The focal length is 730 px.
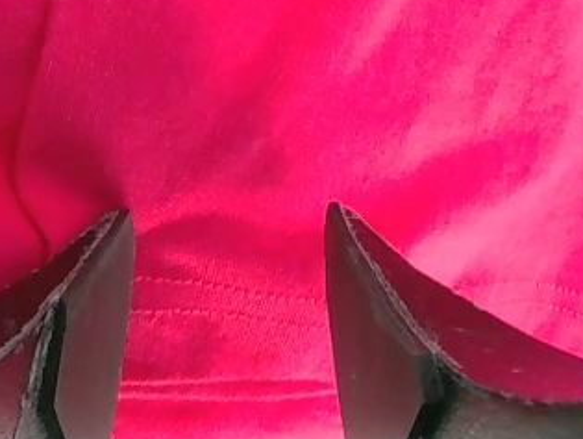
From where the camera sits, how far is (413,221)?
0.175 meters

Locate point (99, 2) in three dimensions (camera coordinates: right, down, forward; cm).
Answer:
(-3.4, -3.8, 12.1)

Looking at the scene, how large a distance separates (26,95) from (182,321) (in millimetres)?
59

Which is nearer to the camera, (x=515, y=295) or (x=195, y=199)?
(x=195, y=199)

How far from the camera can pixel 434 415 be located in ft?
0.236

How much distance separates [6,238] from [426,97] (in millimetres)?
95

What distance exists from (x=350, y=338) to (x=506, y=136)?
85 millimetres

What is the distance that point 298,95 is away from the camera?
0.483 feet

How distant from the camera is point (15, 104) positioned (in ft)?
0.401

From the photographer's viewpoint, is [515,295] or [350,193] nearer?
[350,193]

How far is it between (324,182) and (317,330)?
0.036m

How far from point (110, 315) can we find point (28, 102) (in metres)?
0.040

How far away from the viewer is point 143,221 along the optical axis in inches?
5.68

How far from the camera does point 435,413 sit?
2.80 inches

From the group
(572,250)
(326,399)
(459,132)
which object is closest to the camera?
(459,132)

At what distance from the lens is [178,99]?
136 millimetres

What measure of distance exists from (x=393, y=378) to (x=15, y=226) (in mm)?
75

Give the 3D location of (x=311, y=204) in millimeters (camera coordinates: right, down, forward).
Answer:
(4, -3, 161)

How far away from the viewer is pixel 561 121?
18.6 cm

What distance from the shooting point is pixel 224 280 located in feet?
0.520

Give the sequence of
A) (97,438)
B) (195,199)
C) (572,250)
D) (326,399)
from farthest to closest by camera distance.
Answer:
(572,250) > (326,399) > (195,199) > (97,438)

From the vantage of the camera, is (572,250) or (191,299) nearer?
(191,299)

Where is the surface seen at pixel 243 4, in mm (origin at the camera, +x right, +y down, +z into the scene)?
(-9, -41, 136)
